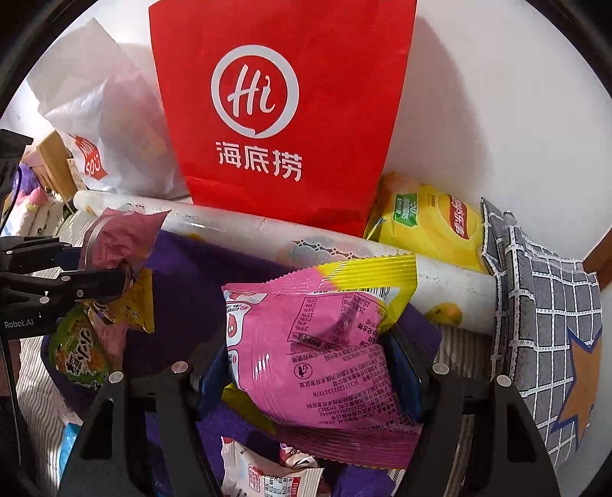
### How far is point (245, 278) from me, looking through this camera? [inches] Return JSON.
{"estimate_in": 8.0}

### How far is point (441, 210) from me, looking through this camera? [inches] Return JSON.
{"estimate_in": 9.2}

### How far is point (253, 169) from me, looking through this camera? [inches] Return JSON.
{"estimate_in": 8.2}

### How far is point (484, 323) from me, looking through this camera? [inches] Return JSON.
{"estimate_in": 7.0}

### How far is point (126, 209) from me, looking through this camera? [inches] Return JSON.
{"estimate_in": 8.6}

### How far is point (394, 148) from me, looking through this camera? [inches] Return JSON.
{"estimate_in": 9.9}

